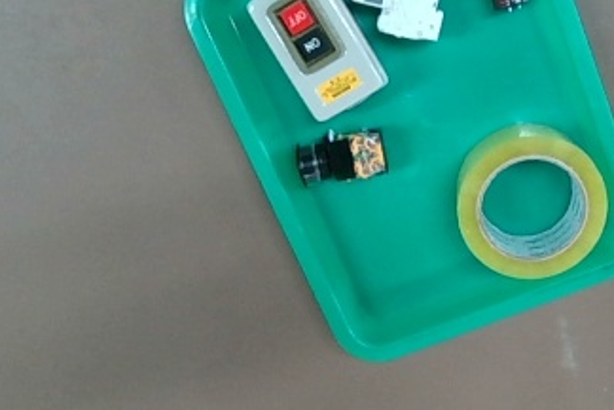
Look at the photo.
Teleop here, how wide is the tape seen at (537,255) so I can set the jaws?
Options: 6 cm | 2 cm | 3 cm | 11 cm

11 cm

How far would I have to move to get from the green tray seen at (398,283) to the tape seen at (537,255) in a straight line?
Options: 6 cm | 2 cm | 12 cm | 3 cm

12 cm

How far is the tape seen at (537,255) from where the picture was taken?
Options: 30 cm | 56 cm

56 cm

